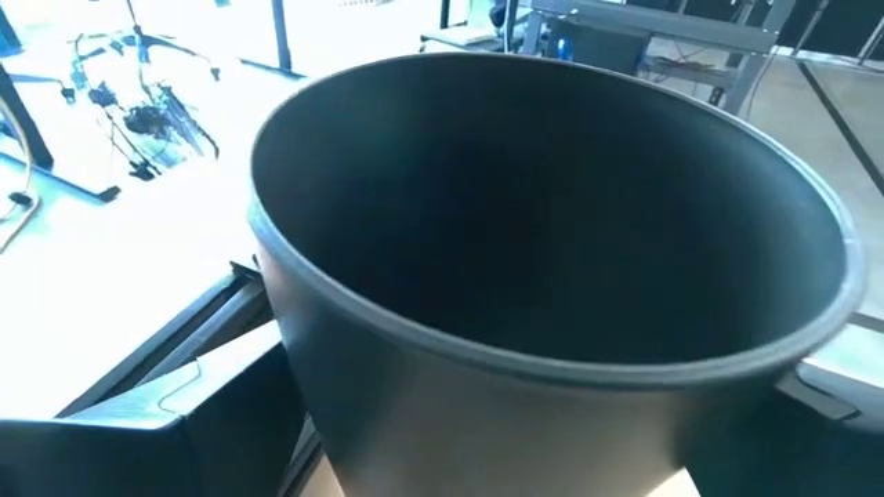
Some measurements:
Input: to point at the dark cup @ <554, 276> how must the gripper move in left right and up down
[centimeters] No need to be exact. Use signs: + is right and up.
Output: [2, 1]
